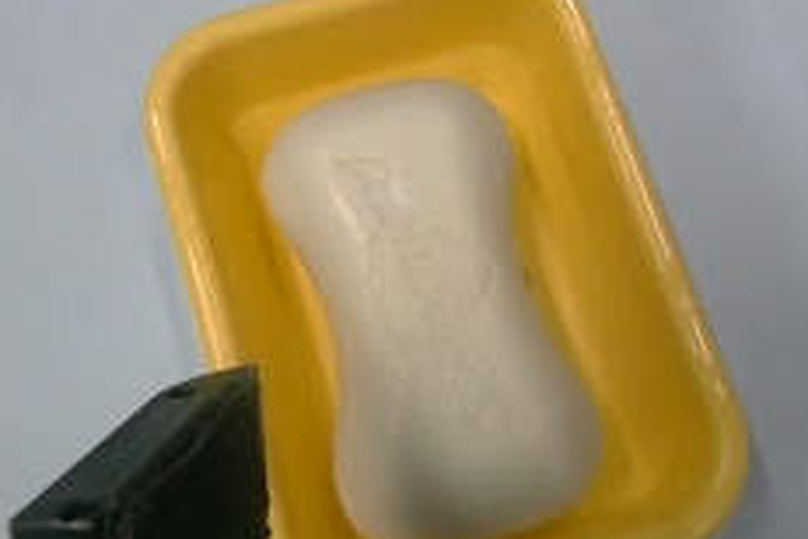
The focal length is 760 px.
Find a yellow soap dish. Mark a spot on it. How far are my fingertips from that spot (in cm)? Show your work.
Where the fingertips would meet: at (541, 436), depth ≈ 11.2 cm
Yellow soap dish: at (470, 19), depth ≈ 16.5 cm
Forward = object depth − fingertip depth = 16.5 − 11.2 = 5.3 cm
Right of the fingertips ≈ -1.1 cm
Down from the fingertips ≈ -8.7 cm
Distance = √(forward² + right² + down²) = √(5.3² + (-1.1)² + (-8.7)²) = 10.2 cm
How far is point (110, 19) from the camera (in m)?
0.193
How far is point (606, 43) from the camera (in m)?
0.196
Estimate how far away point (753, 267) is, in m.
0.187
